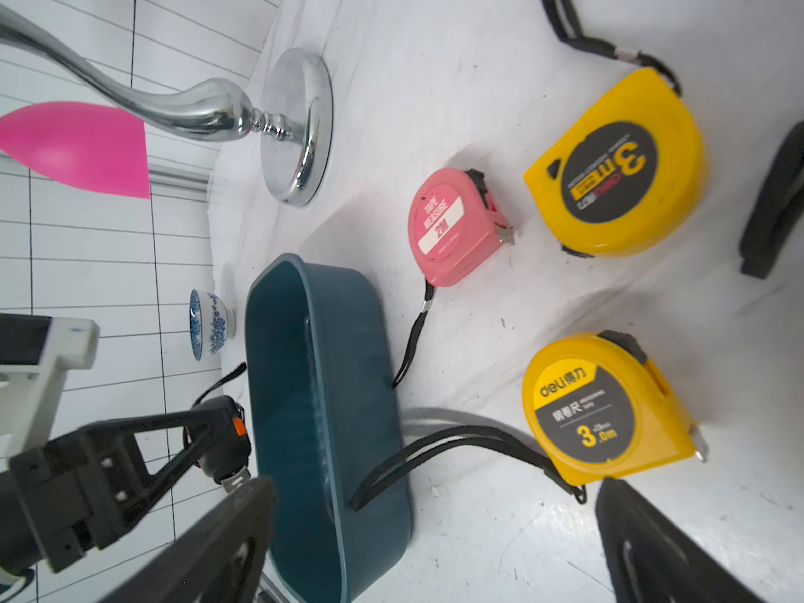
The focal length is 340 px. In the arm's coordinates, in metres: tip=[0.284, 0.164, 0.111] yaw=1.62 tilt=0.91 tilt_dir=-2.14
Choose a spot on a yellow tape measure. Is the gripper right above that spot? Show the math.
Yellow tape measure: pixel (603, 409)
Going straight down, the gripper lands at: (560, 434)
Error right in the image ~ 0.017 m
Error up in the image ~ 0.013 m
Image right, in the arm's axes = (cos(yaw), sin(yaw)) = (cos(1.62), sin(1.62)) = (-0.049, 0.999)
Image up, in the arm's axes = (-sin(yaw), cos(yaw)) = (-0.999, -0.049)
Move = error right * image right + error up * image up = 0.017 * (-0.049, 0.999) + 0.013 * (-0.999, -0.049) = (-0.014, 0.016) m
Target = tip + move = (0.284, 0.164) + (-0.014, 0.016) = (0.270, 0.180) m
Length of the move = sqrt((-0.014)**2 + 0.016**2) = 0.021 m
Lined up (within 0.02 m)? 0.021 >= 0.02, so no
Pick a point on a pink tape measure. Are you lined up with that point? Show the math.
Pink tape measure: pixel (451, 225)
Going straight down, the gripper lands at: (560, 434)
Error right in the image ~ -0.067 m
Error up in the image ~ 0.093 m
Image right, in the arm's axes = (cos(yaw), sin(yaw)) = (cos(1.62), sin(1.62)) = (-0.049, 0.999)
Image up, in the arm's axes = (-sin(yaw), cos(yaw)) = (-0.999, -0.049)
Move = error right * image right + error up * image up = -0.067 * (-0.049, 0.999) + 0.093 * (-0.999, -0.049) = (-0.090, -0.071) m
Target = tip + move = (0.284, 0.164) + (-0.090, -0.071) = (0.194, 0.093) m
Length of the move = sqrt((-0.090)**2 + (-0.071)**2) = 0.115 m
Lined up (within 0.02 m)? 0.115 >= 0.02, so no
